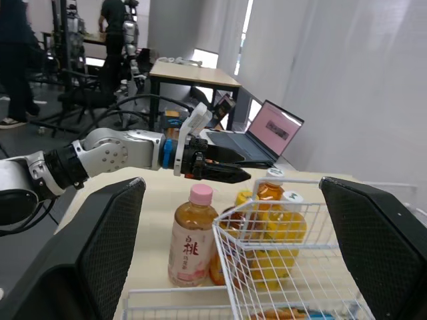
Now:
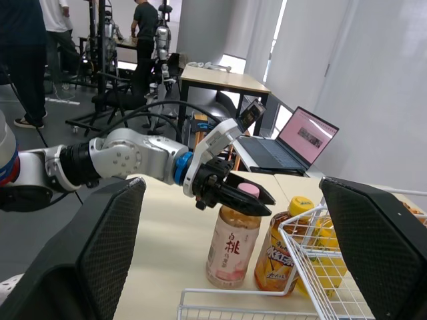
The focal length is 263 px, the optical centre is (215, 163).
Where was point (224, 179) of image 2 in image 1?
moved
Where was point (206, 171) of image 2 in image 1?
moved
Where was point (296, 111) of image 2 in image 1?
[264, 104]
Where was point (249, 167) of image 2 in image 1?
hidden
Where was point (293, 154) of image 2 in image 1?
[262, 147]
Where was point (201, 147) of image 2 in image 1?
moved
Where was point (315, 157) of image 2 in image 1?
[283, 149]
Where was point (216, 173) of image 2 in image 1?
moved
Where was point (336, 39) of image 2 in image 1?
[300, 32]
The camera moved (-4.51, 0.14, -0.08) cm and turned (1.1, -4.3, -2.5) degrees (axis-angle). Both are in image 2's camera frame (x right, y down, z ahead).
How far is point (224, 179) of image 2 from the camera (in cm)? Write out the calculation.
In image 1: it moved, so can't triangulate
Estimated depth ≈ 36.9 cm
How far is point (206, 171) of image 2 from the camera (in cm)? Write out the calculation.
In image 1: it moved, so can't triangulate
Estimated depth ≈ 34.9 cm
